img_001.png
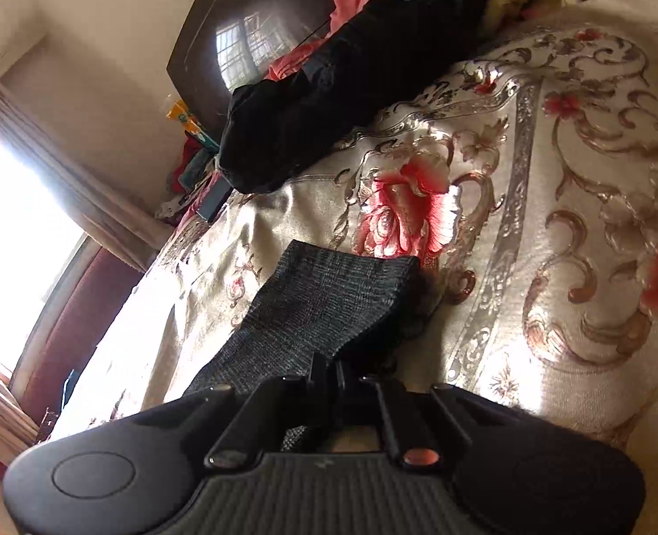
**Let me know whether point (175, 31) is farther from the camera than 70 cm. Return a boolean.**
True

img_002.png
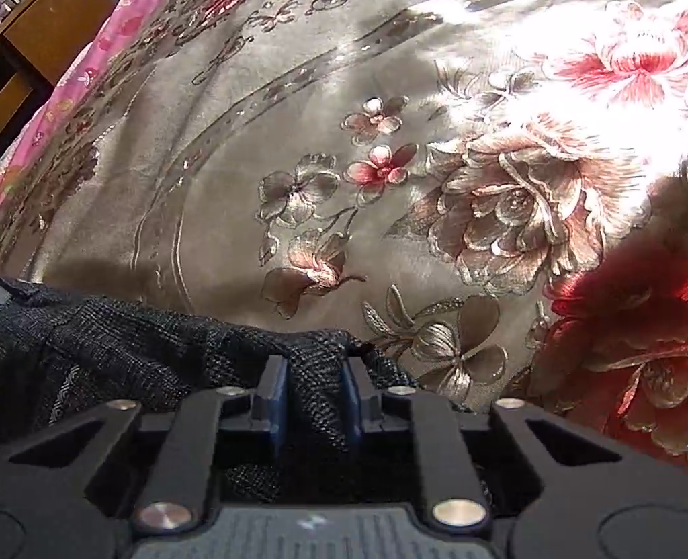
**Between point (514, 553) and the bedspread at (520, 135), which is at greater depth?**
The bedspread at (520, 135)

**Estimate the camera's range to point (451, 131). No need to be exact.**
Around 25 cm

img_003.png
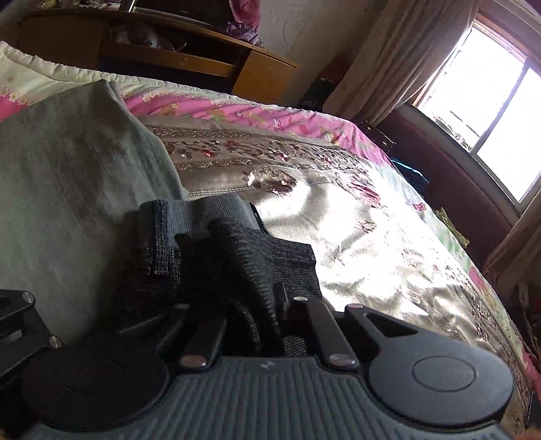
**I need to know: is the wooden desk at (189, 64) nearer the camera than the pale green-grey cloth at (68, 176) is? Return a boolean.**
False

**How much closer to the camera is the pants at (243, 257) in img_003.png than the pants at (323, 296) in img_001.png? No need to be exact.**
9 cm

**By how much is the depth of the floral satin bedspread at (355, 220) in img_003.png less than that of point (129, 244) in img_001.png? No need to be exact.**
138 cm

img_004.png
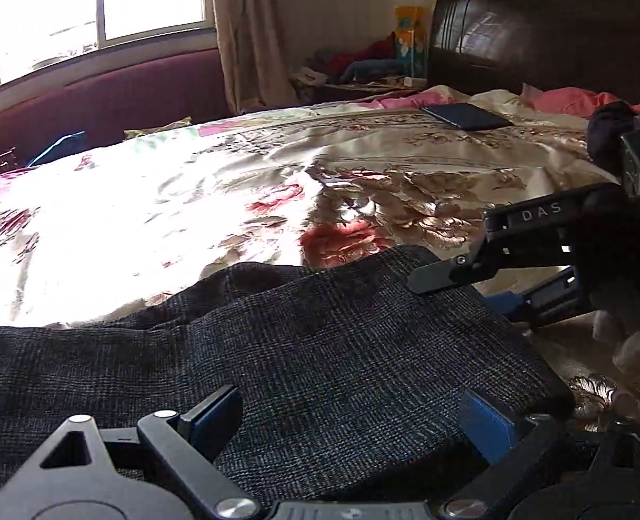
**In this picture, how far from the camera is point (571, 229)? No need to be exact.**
Around 17 cm

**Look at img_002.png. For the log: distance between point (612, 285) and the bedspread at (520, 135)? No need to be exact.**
Around 9 cm

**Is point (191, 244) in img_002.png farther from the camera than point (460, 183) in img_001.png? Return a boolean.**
True

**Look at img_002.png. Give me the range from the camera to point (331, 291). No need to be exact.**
Around 23 cm

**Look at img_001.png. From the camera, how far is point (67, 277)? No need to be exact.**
Around 173 cm

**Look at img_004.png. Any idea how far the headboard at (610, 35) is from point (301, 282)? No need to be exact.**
Around 127 cm

